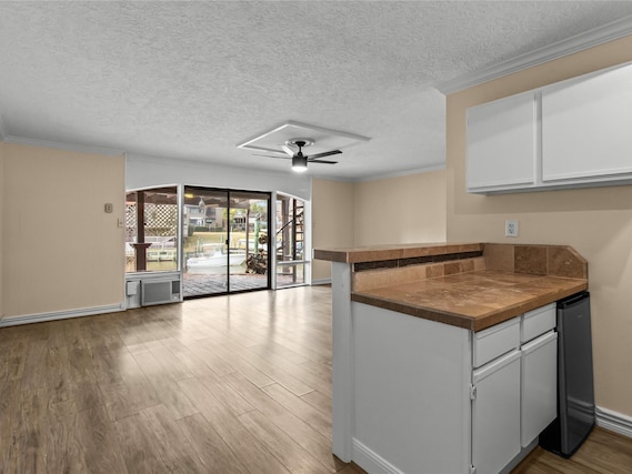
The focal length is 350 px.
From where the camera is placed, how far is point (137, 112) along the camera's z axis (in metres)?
3.64

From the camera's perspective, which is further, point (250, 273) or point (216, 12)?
point (250, 273)

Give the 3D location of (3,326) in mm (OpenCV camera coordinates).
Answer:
(-4079, 1176, 4407)

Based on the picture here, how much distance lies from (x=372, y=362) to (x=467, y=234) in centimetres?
174

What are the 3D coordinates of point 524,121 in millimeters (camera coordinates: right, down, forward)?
(1423, -788, 2392)

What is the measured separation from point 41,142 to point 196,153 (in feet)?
6.68

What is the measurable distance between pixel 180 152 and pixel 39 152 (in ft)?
6.04

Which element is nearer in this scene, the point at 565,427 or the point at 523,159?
the point at 565,427

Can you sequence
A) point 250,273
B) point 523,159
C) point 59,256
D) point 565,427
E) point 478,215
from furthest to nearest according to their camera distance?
point 250,273
point 59,256
point 478,215
point 523,159
point 565,427

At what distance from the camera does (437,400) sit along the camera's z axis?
1.48 meters

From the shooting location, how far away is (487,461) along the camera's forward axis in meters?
1.51

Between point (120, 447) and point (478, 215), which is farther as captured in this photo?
point (478, 215)

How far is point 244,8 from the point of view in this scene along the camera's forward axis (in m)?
1.98

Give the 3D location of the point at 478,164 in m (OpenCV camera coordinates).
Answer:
(1.22, -0.54, 2.64)

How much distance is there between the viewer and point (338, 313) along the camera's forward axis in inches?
75.3

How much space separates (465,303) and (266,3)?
1917 millimetres

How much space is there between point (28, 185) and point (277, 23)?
14.6 ft

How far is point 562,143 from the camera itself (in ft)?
7.31

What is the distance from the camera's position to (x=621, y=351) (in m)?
2.21

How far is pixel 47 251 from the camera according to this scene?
4.75 metres

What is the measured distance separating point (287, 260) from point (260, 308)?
7.42 ft

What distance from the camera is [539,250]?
2.53 meters

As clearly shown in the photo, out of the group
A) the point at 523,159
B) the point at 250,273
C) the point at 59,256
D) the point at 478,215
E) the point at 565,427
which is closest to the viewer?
the point at 565,427
